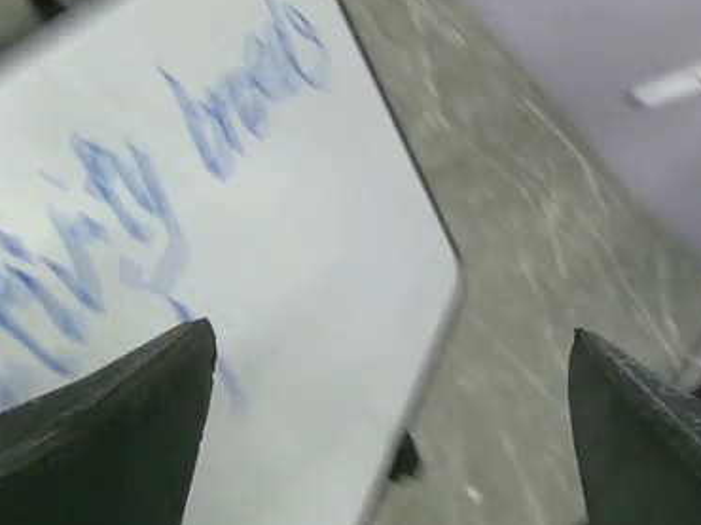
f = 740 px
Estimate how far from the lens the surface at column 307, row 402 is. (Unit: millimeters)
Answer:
387
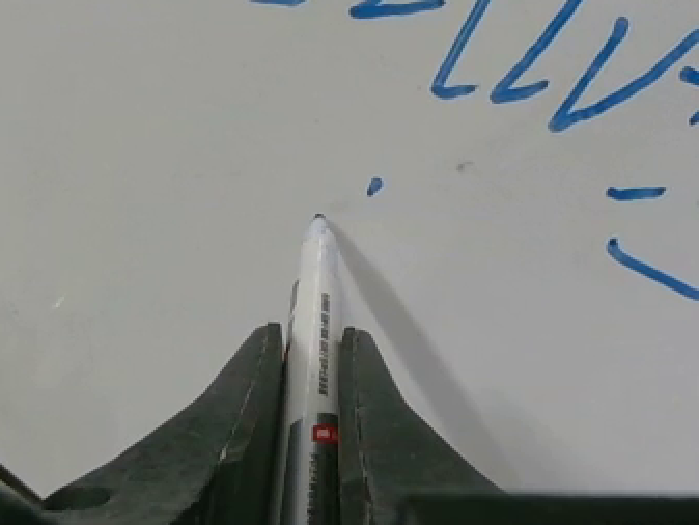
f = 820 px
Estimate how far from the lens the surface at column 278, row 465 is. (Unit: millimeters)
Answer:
116
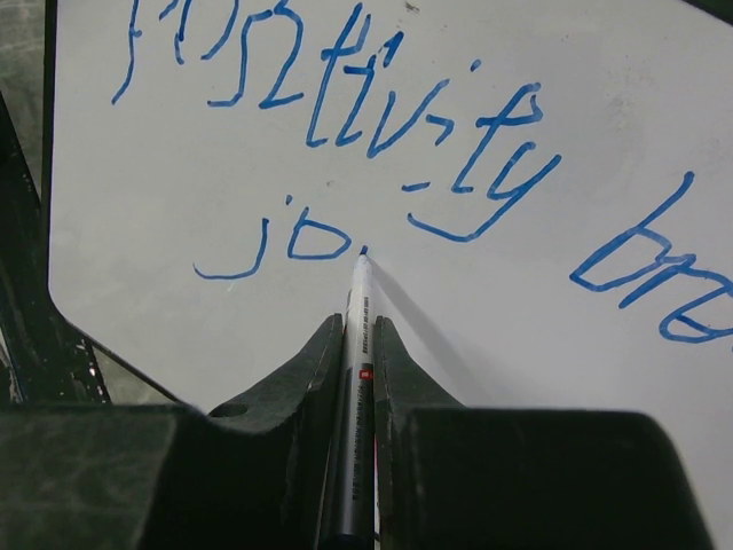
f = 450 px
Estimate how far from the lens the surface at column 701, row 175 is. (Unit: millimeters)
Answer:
141
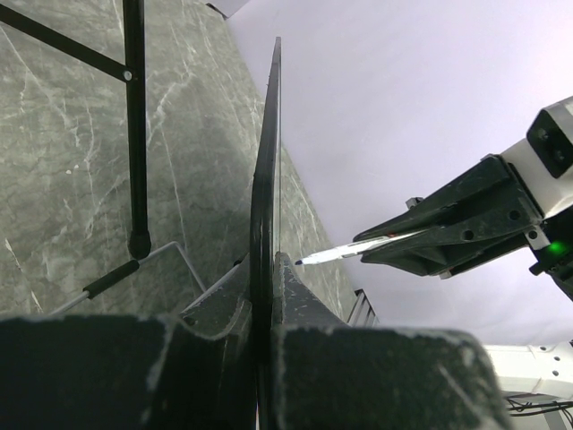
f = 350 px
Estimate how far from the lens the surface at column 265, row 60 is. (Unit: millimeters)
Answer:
793
